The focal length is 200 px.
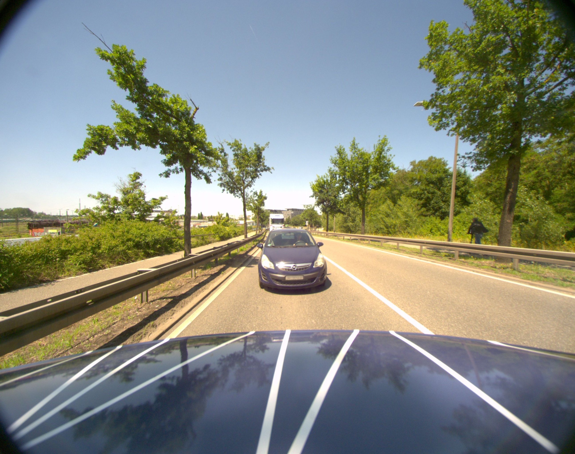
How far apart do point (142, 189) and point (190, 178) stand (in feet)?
25.6

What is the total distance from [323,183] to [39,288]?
1136 inches

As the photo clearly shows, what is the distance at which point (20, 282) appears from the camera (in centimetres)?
501

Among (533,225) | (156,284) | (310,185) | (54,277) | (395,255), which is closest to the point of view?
(156,284)

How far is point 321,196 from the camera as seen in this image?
1142 inches

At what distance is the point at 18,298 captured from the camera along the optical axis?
14.8 feet

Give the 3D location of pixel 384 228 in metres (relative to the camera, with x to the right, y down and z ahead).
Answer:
(13.38, -0.15, 28.27)

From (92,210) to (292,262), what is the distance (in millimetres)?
13370

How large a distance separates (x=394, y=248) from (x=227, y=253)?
1112 centimetres

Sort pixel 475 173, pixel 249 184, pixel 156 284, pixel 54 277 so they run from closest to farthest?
pixel 156 284 < pixel 54 277 < pixel 475 173 < pixel 249 184

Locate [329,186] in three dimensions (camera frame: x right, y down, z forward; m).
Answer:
(6.06, -6.29, 30.06)

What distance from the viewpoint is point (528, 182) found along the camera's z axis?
591 inches

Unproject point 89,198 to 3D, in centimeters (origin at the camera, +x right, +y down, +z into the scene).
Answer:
(-1151, -178, 1170)

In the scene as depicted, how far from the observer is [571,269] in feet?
14.6

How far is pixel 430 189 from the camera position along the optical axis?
93.5ft

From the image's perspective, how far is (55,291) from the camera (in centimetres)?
500

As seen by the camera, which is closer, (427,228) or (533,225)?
(533,225)

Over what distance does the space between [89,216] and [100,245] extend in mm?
5909

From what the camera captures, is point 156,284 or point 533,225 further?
point 533,225

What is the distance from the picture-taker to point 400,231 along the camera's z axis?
23.5 metres

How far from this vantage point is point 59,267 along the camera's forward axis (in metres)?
5.92

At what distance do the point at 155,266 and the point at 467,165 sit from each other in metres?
14.2

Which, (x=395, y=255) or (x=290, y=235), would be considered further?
(x=395, y=255)
